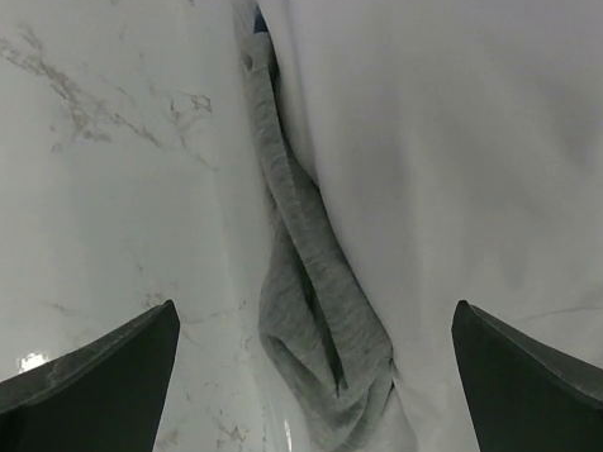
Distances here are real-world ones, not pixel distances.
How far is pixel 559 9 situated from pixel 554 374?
0.442 feet

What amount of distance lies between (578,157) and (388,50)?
0.246 ft

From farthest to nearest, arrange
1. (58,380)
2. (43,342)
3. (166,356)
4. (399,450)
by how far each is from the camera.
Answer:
1. (43,342)
2. (399,450)
3. (166,356)
4. (58,380)

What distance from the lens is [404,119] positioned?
174mm

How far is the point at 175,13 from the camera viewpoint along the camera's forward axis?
0.300m

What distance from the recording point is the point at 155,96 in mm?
296

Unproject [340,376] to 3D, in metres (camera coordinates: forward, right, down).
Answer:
(0.185, 0.015, 0.057)

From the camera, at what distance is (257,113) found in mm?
186

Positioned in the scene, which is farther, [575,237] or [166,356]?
[575,237]

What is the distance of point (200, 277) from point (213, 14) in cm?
15.8

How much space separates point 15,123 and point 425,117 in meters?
0.234

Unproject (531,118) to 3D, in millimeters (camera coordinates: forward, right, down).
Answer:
(168, 79, -37)

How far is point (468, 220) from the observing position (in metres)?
0.178

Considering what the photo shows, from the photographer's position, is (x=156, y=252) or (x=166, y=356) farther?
(x=156, y=252)

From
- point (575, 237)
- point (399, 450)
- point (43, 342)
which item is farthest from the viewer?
point (43, 342)

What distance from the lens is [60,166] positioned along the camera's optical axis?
28.8 centimetres

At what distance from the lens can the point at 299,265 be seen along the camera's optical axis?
0.182 metres

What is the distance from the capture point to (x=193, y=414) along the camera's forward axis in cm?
29.1

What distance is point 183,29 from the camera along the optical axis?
0.300m

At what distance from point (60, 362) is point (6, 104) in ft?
0.782

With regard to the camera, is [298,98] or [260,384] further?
[260,384]

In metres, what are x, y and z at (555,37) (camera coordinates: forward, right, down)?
(0.166, 0.086, -0.064)

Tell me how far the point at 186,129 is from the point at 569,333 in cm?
22.8
